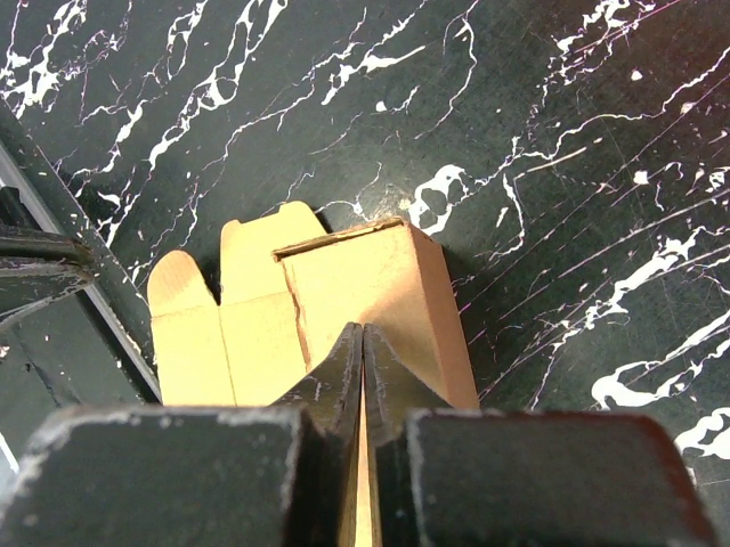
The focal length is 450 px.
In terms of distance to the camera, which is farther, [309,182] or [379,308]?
[309,182]

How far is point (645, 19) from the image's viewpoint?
208mm

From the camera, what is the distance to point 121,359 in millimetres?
301

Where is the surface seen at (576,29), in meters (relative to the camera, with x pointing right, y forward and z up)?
(0.102, 0.217, 0.123)

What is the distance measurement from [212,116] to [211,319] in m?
0.129

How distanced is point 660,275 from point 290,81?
0.737ft

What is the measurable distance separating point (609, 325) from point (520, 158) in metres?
0.091

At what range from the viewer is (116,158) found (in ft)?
1.010

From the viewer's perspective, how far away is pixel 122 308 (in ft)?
1.006

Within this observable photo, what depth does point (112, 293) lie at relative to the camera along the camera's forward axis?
1.017 ft

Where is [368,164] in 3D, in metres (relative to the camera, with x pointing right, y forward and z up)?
(0.000, 0.249, 0.063)

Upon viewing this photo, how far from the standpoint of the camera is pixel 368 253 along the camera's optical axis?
15.2 centimetres

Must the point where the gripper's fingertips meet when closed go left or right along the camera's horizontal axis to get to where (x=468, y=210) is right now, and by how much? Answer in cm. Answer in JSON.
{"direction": "right", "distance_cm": 5.3}

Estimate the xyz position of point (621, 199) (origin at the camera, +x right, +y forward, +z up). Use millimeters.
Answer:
(119, 209, 37)

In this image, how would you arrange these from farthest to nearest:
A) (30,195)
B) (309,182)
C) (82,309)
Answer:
(30,195) > (82,309) > (309,182)

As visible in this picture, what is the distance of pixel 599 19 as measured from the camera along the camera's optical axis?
0.702ft

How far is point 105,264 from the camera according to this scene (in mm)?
312

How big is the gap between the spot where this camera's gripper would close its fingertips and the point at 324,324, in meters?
0.017

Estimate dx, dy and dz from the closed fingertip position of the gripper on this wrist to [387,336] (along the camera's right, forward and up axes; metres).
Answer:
(0.008, 0.001, 0.000)

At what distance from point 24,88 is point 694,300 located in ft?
1.512

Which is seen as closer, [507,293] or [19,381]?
[507,293]

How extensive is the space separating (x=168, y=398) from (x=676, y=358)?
28.2cm

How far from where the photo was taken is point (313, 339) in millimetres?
160

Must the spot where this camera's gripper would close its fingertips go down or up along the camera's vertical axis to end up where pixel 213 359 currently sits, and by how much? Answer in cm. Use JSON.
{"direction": "down", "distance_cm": 3.0}

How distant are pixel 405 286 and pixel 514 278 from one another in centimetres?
9.6

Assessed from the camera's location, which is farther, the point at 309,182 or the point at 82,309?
the point at 82,309

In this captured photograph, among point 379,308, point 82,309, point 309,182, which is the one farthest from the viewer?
point 82,309
